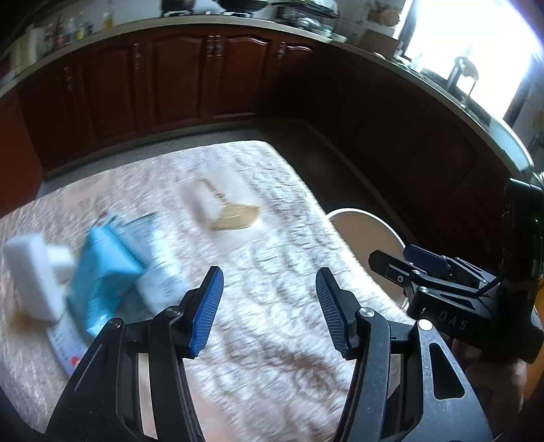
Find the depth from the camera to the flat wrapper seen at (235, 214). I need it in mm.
275 mm.
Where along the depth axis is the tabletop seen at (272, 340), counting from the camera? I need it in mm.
186 mm.
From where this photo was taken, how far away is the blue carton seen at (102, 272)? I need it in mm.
135 mm.
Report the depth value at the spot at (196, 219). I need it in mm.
260 mm.
